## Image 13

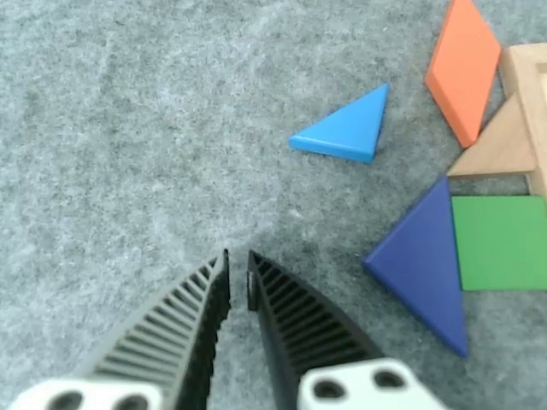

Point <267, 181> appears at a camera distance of 6.4 inches.
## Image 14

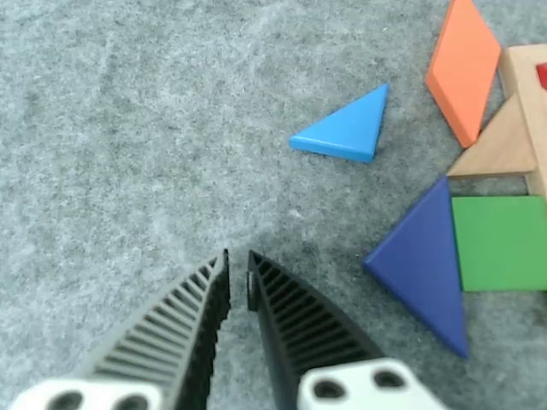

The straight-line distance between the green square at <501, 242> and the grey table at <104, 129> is 6.6 inches.
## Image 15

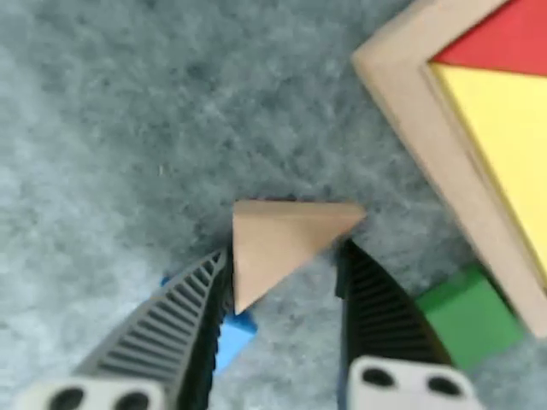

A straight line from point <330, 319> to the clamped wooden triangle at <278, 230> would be 1.8 inches long.
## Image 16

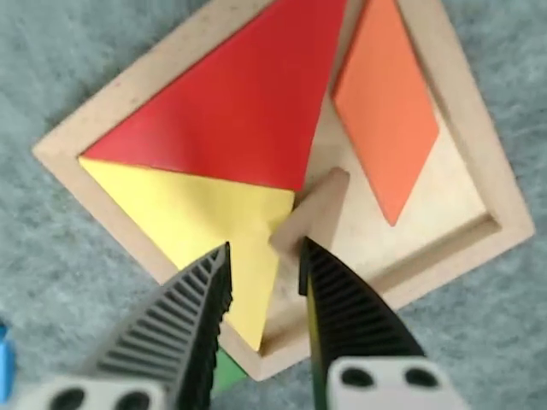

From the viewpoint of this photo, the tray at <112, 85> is 4.0 inches away.
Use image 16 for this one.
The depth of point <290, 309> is 5.7 inches.
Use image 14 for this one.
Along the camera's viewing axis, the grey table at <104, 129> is 6.7 inches out.
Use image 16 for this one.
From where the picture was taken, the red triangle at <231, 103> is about 4.0 inches away.
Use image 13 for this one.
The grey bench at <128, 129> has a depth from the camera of 6.5 inches.
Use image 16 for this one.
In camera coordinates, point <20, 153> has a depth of 4.7 inches.
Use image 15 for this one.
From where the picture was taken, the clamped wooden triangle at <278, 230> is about 4.0 inches away.
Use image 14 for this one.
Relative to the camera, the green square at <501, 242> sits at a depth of 5.8 inches.
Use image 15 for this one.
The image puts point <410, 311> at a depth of 3.6 inches.
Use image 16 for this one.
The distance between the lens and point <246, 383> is 6.6 inches.
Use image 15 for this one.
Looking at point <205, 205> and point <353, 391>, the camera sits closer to point <353, 391>.
